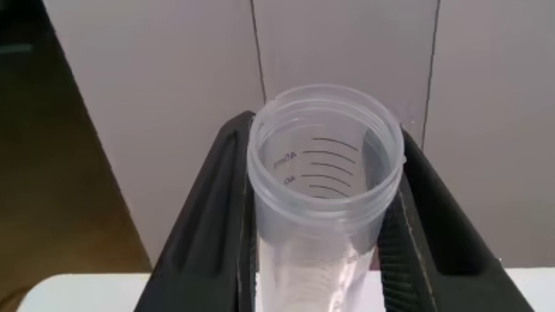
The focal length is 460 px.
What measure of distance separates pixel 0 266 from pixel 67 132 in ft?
2.54

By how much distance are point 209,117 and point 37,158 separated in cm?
125.2

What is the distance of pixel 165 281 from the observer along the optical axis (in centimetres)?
7.8

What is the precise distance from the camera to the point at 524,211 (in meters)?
1.05

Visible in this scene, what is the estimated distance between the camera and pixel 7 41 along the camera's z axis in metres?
3.04

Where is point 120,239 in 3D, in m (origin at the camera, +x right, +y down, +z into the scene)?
(-0.531, 0.282, 1.535)

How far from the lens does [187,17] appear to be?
936mm

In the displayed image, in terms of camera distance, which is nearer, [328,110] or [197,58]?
[328,110]

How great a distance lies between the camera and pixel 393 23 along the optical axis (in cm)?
99.6

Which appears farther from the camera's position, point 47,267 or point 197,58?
point 47,267

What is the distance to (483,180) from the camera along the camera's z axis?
110.8 centimetres

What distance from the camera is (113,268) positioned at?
1.43 meters

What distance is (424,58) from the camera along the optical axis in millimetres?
1050

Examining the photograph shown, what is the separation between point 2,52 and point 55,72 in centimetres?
62.3

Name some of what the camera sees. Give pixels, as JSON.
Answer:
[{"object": "clear test tube", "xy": [321, 202]}]

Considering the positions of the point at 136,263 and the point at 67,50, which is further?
the point at 136,263

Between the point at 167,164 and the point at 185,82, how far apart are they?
0.22 m

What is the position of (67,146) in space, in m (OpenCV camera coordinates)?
(-0.943, -0.045, 2.019)
